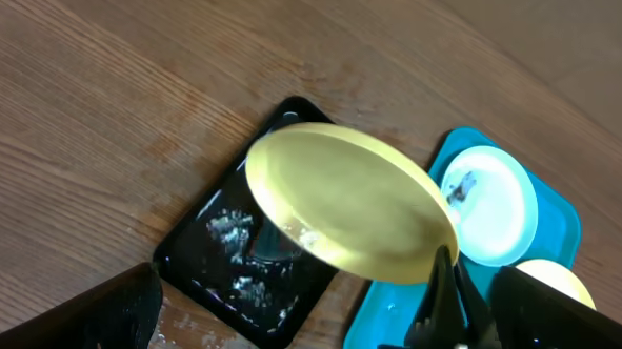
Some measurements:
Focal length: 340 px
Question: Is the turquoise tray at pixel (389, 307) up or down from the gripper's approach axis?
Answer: Down.

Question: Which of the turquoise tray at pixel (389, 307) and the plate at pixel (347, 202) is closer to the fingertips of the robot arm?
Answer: The plate.

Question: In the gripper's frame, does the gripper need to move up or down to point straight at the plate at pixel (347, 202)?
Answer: Down.

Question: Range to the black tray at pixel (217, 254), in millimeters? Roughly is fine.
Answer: 417 millimetres.

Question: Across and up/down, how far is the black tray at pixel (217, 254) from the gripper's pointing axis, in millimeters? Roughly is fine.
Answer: 135 millimetres to the left; 215 millimetres down.

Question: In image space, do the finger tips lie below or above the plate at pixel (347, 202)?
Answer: Below.

